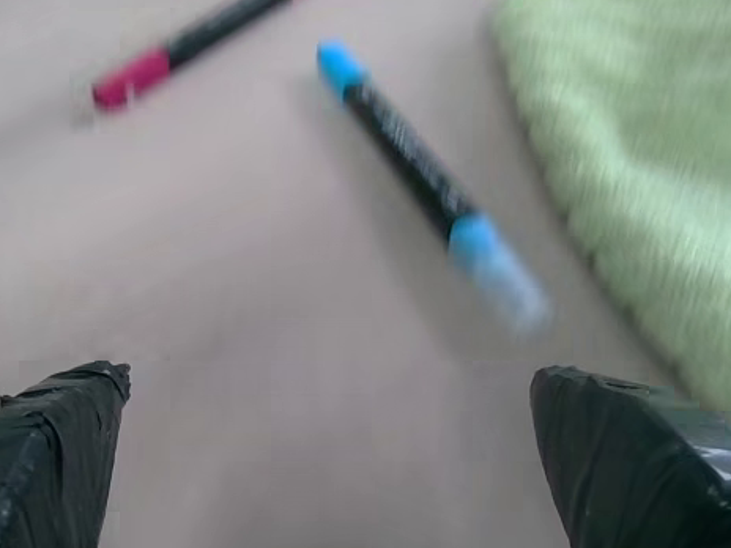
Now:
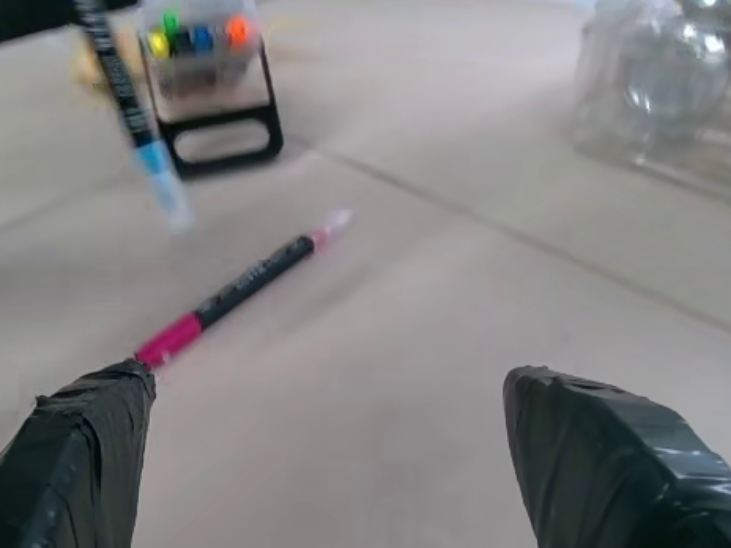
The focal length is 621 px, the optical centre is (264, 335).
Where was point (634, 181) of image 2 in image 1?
out of view
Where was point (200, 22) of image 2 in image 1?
out of view
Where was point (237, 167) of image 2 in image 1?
out of view
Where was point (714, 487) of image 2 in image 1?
on the gripper
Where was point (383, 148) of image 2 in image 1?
out of view
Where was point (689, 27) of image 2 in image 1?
out of view
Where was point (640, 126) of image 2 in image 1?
out of view
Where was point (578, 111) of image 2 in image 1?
out of view
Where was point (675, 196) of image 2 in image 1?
out of view
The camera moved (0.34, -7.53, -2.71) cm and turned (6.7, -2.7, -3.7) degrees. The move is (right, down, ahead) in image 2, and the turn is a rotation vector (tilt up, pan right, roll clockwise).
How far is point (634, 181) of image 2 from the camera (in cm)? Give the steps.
Same point in image 1: out of view, so can't triangulate
Estimated depth ≈ 33.1 cm
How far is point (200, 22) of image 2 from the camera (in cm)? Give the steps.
Same point in image 1: out of view, so can't triangulate
Estimated depth ≈ 35.6 cm
